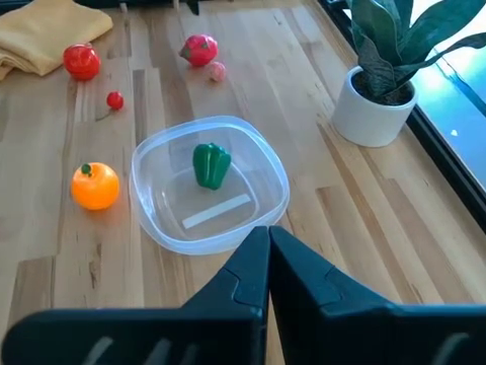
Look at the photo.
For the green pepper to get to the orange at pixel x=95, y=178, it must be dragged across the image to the left.
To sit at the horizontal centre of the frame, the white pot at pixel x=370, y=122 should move left.
